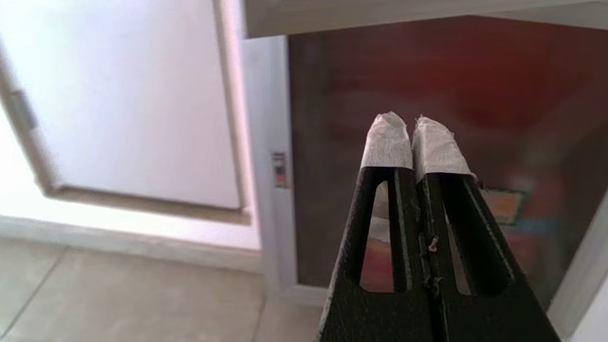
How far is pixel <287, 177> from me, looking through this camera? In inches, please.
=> 38.3 in.
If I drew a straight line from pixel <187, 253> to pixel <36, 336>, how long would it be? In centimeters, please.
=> 40.0 cm.
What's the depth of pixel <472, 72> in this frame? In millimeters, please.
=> 755 mm.
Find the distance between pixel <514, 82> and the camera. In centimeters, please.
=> 74.9 cm.
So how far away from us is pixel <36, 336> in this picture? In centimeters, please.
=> 136.1 cm.
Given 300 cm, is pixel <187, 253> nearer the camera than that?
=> Yes.
